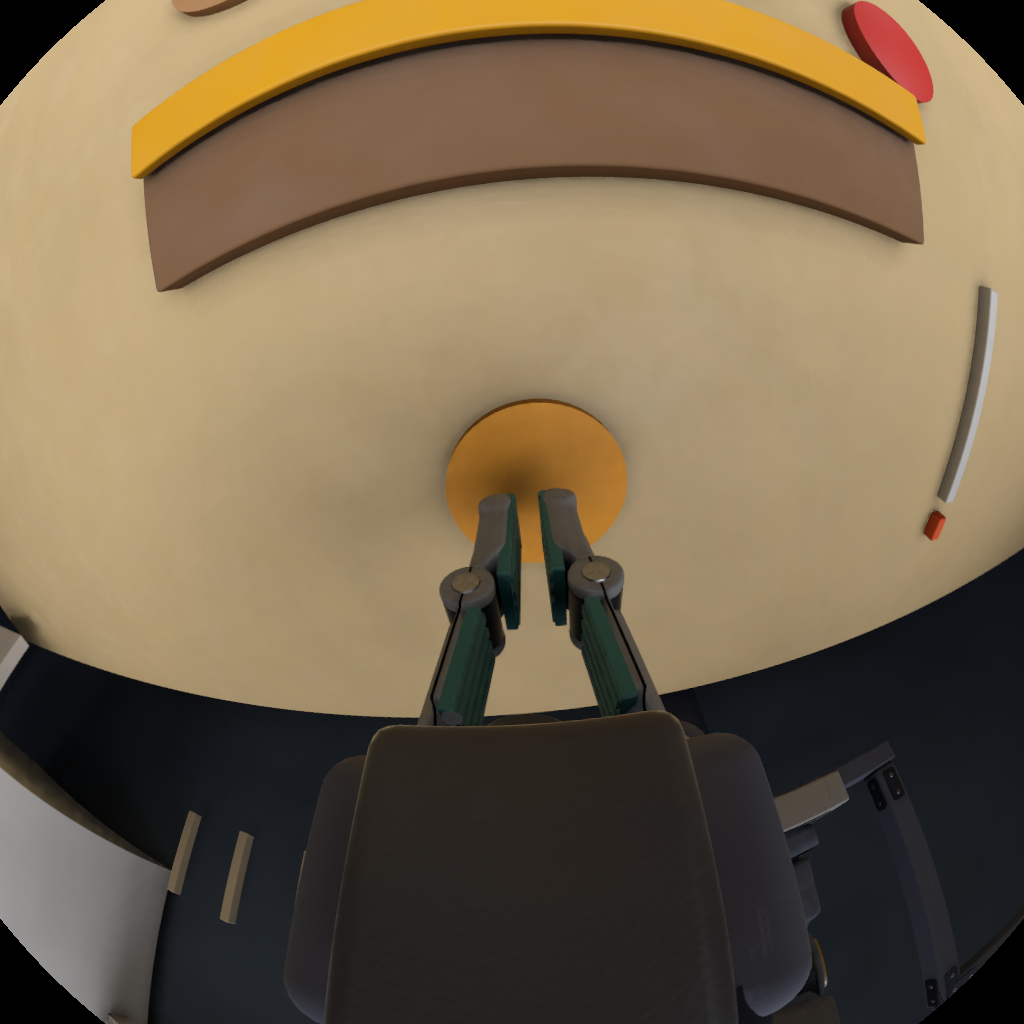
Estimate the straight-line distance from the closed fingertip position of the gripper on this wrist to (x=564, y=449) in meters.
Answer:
0.046

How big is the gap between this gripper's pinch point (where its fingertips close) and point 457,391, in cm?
6.7

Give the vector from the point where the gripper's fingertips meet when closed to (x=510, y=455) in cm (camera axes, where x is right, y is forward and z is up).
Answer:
(-0.7, 2.5, 3.4)

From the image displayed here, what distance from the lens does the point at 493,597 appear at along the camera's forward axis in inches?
3.99

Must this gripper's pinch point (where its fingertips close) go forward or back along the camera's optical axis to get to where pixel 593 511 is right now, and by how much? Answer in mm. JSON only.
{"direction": "forward", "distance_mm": 41}

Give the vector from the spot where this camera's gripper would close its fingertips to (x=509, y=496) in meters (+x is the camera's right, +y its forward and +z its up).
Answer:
(-0.007, 0.004, 0.016)

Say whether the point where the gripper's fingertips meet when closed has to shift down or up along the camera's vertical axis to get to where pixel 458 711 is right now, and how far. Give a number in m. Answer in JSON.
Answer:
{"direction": "down", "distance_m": 0.030}

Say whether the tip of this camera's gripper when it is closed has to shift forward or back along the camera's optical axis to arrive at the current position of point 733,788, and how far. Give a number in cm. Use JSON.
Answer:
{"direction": "back", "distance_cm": 9.7}

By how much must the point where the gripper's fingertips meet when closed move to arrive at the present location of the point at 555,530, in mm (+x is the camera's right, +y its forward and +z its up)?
(7, -18, 5)

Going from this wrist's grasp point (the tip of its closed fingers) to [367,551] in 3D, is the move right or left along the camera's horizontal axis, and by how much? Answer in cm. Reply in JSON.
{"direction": "left", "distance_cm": 8.1}

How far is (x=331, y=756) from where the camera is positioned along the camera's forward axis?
0.637 meters

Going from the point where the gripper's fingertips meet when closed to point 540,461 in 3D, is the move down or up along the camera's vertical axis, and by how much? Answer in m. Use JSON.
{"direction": "up", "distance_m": 0.031}

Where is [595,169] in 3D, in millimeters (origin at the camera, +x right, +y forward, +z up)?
(28, 96, 116)

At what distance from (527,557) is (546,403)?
0.076 m

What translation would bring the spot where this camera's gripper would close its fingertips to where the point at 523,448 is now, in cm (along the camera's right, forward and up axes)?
(-0.2, 2.3, 3.6)

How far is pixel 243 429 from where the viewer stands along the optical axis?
0.508 feet

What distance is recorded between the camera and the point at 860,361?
0.137 metres

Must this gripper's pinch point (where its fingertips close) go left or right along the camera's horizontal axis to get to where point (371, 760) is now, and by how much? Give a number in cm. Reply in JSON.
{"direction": "left", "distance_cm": 2.0}

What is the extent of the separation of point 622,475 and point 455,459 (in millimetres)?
72
